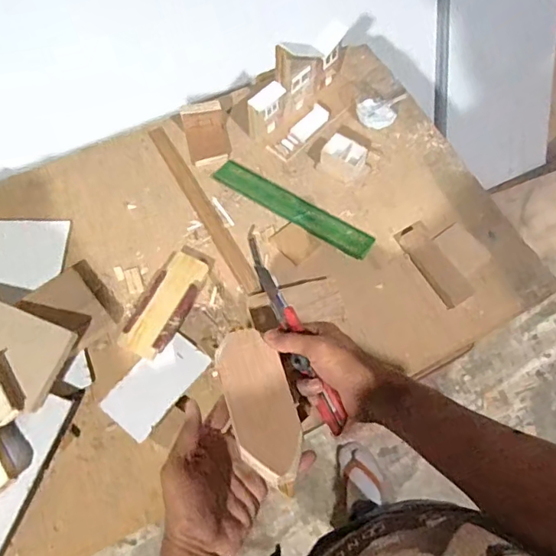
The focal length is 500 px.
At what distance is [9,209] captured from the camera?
72.3cm

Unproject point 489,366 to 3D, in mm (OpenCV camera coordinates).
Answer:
(623, 261, 1472)

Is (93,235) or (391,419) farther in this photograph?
(93,235)

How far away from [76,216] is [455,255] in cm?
54.7

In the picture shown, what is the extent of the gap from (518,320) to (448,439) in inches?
51.55

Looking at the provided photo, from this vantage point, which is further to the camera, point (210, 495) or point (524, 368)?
point (524, 368)

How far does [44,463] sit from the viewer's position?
22.61 inches

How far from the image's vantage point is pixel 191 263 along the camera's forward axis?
0.68 m

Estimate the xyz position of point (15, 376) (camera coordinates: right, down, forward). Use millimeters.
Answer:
(-305, 115, 591)

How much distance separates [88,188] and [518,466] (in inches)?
25.62

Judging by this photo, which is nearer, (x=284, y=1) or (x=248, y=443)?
(x=248, y=443)

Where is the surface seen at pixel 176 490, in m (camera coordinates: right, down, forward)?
(-0.085, 0.178, 0.423)

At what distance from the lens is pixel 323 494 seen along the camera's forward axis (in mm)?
1334

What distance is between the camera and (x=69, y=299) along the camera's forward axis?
0.66 meters

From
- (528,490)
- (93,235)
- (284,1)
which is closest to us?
(528,490)

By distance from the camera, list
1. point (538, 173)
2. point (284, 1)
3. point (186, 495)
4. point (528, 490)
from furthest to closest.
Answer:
1. point (538, 173)
2. point (284, 1)
3. point (186, 495)
4. point (528, 490)

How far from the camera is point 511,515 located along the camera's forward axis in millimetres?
371

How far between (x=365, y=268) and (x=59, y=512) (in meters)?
0.48

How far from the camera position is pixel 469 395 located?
1.48 metres

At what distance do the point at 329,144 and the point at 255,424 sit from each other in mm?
463

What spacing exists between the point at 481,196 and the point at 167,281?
491 millimetres

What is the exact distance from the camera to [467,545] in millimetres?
330

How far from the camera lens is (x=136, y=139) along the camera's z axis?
800mm
